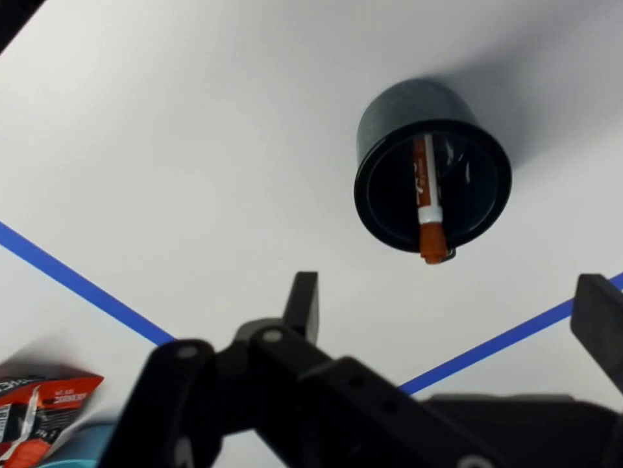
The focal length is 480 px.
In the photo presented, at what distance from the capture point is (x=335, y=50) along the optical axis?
350 mm

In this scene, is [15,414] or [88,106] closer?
[88,106]

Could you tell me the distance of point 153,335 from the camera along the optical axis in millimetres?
536

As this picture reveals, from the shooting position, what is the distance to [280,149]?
39.8cm

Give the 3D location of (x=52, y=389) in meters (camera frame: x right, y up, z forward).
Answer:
(-0.279, -0.169, 0.546)

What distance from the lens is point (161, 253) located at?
0.468m

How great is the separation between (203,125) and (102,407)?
16.21 inches

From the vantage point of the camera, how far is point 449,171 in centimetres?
37.3

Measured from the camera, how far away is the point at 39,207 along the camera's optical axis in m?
0.444

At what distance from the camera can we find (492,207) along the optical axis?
0.319m

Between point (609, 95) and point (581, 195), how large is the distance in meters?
0.090

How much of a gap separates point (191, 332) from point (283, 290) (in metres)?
0.121

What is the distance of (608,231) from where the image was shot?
0.426 metres

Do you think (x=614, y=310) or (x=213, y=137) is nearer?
(x=614, y=310)

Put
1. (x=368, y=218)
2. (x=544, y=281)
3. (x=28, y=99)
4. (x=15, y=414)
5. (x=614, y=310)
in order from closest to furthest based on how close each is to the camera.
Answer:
1. (x=614, y=310)
2. (x=368, y=218)
3. (x=28, y=99)
4. (x=544, y=281)
5. (x=15, y=414)

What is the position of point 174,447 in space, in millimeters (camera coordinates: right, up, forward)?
(-23, -36, 84)

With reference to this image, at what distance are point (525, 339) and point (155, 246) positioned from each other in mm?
401

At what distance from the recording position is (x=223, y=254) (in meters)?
0.466

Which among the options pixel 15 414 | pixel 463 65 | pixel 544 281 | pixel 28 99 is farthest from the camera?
pixel 15 414

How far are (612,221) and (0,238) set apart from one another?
1.856 feet

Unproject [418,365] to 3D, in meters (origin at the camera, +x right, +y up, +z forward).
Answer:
(0.125, -0.153, 0.545)

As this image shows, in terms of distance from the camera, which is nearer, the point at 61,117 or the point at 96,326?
the point at 61,117

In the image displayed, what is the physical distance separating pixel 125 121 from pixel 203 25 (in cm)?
10.3
